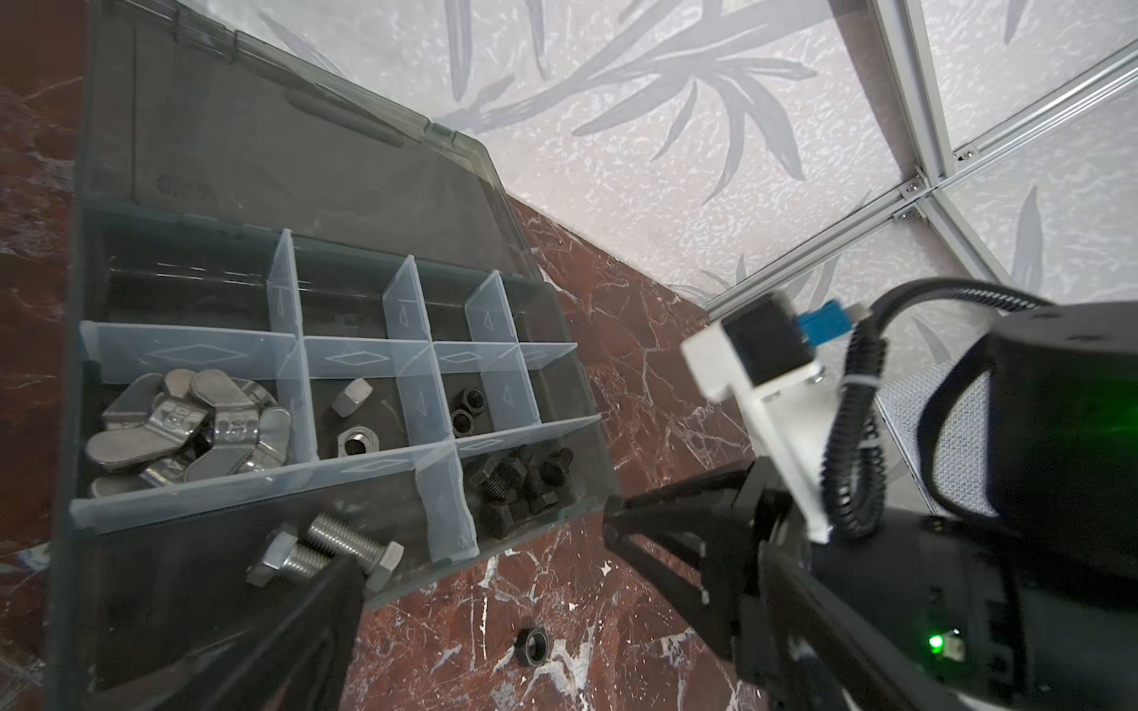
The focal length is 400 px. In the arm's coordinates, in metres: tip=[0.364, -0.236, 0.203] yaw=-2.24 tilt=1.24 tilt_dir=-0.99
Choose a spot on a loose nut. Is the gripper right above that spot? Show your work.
Loose nut: at (532, 644)
Where the gripper would land: (315, 637)
Gap right in the image ≈ 0.140 m
Gap up in the image ≈ 0.001 m
Image right, in the arm's axes = (cos(yaw), sin(yaw)) = (cos(-2.24), sin(-2.24)) = (-0.620, -0.784)
Image up, in the arm's axes = (-sin(yaw), cos(yaw)) = (0.784, -0.620)
Move = gap right * image right + gap up * image up = 0.140 * (-0.620, -0.784) + 0.001 * (0.784, -0.620) = (-0.086, -0.110) m
New position = tip + move = (0.364, -0.236) + (-0.086, -0.110) = (0.278, -0.346) m
Distance to move = sqrt((-0.086)^2 + (-0.110)^2) = 0.140 m
Lined up (within 0.02 m)? 0.140 >= 0.02, so no
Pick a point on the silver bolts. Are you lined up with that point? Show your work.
Silver bolts: at (345, 542)
Where the gripper would land: (315, 637)
Gap right in the image ≈ -0.003 m
Gap up in the image ≈ 0.040 m
Image right, in the arm's axes = (cos(yaw), sin(yaw)) = (cos(-2.24), sin(-2.24)) = (-0.620, -0.784)
Image up, in the arm's axes = (-sin(yaw), cos(yaw)) = (0.784, -0.620)
Move = gap right * image right + gap up * image up = -0.003 * (-0.620, -0.784) + 0.040 * (0.784, -0.620) = (0.033, -0.022) m
New position = tip + move = (0.364, -0.236) + (0.033, -0.022) = (0.397, -0.258) m
Distance to move = sqrt(0.033^2 + (-0.022)^2) = 0.040 m
Lined up (within 0.02 m)? 0.040 >= 0.02, so no
